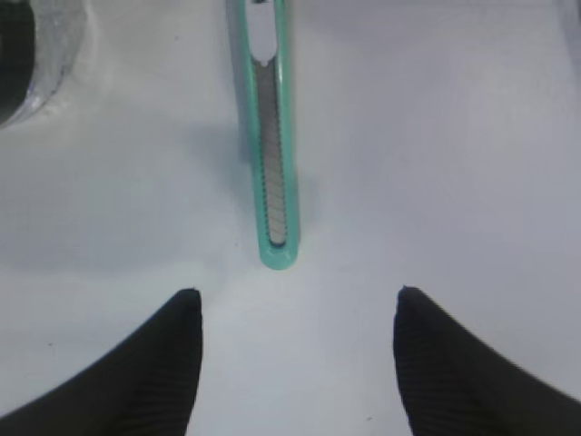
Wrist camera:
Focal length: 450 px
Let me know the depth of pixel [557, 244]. Looks like 17.4 cm.
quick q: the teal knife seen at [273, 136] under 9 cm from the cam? no
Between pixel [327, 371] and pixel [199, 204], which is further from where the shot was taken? Pixel [327, 371] is the more distant one.
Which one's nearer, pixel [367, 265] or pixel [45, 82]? That's pixel [45, 82].
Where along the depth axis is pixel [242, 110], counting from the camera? It's roughly 15.7 cm from the lens.
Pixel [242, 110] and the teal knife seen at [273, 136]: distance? roughly 1.5 cm
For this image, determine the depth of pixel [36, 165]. Maybe 16.5 cm.
